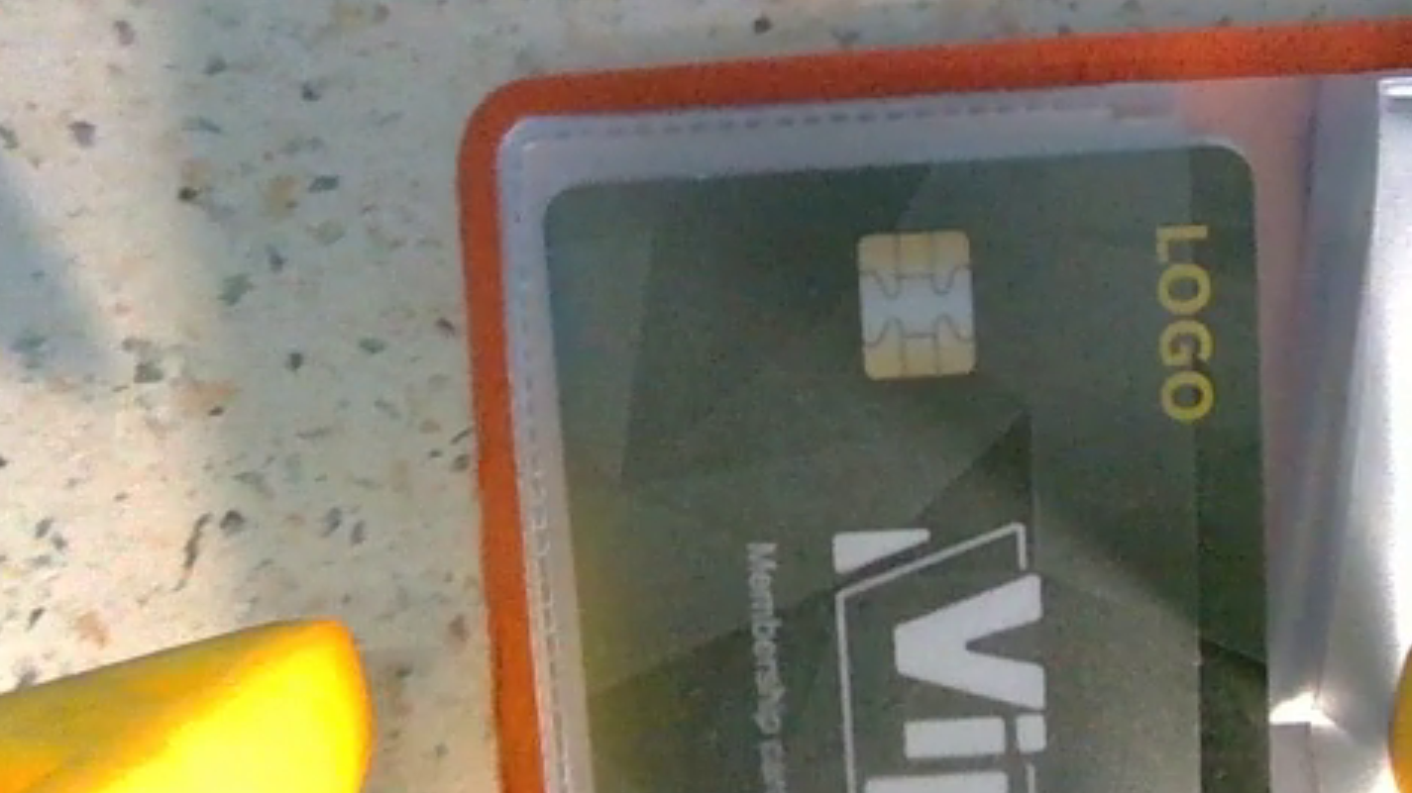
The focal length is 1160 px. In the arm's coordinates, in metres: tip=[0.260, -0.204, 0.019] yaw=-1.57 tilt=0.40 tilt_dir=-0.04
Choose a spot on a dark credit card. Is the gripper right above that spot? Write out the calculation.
Dark credit card: pixel (917, 536)
Going straight down, the gripper lands at: (874, 693)
Gap right in the image ~ 0.004 m
Gap up in the image ~ 0.013 m
Image right, in the arm's axes = (cos(yaw), sin(yaw)) = (cos(-1.57), sin(-1.57)) = (0.001, -1.000)
Image up, in the arm's axes = (-sin(yaw), cos(yaw)) = (1.000, 0.001)
Move = gap right * image right + gap up * image up = 0.004 * (0.001, -1.000) + 0.013 * (1.000, 0.001) = (0.013, -0.004) m
New position = tip + move = (0.260, -0.204) + (0.013, -0.004) = (0.273, -0.208) m
Length of the move = sqrt(0.013**2 + (-0.004)**2) = 0.014 m
Lined up (within 0.02 m)? 0.014 < 0.02, so yes
